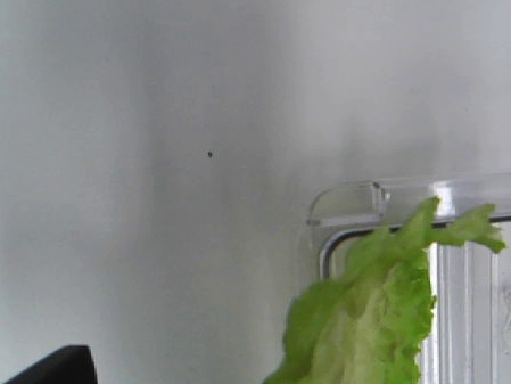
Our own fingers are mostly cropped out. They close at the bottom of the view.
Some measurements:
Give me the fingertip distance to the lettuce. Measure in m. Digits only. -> 0.034
